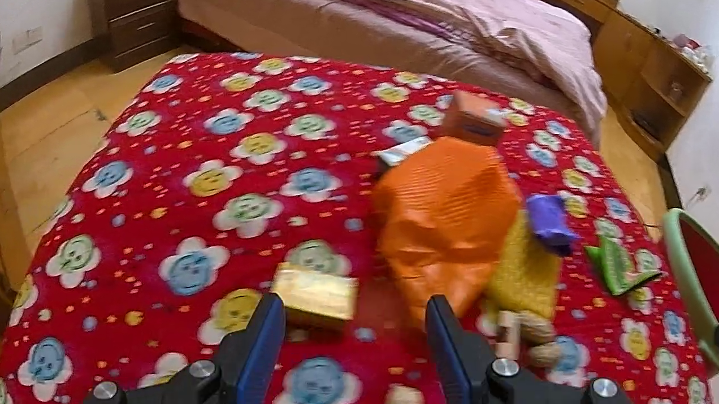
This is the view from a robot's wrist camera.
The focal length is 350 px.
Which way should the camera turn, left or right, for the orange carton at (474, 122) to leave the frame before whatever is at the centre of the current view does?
left
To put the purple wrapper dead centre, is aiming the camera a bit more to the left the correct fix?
no
